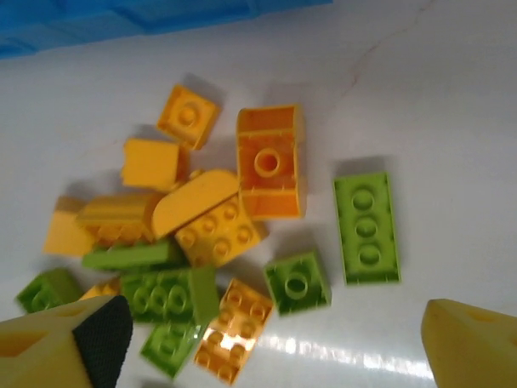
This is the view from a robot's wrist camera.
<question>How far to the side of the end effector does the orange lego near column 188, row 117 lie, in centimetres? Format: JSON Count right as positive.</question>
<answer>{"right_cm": -5.6}</answer>
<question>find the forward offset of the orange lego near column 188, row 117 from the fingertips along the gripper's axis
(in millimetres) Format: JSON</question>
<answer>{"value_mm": 144}</answer>
